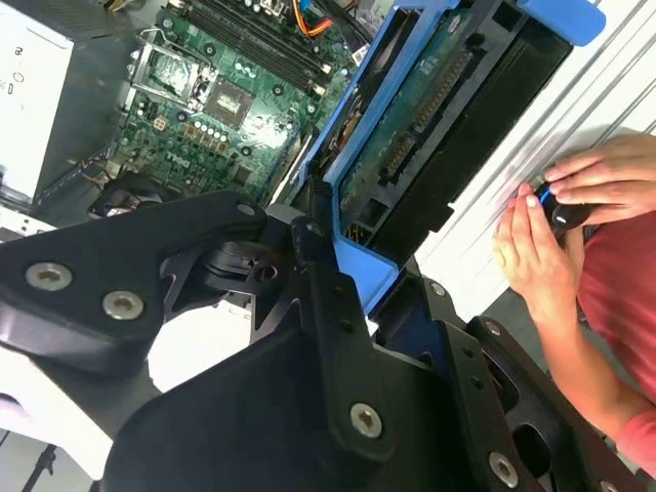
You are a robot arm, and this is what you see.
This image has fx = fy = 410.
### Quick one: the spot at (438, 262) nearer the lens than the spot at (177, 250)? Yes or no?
no

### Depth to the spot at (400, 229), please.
around 122 mm

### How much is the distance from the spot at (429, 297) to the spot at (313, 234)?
around 39 mm

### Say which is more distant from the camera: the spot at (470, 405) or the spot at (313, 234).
the spot at (313, 234)

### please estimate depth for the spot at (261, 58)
around 396 mm

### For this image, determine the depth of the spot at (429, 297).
around 118 mm

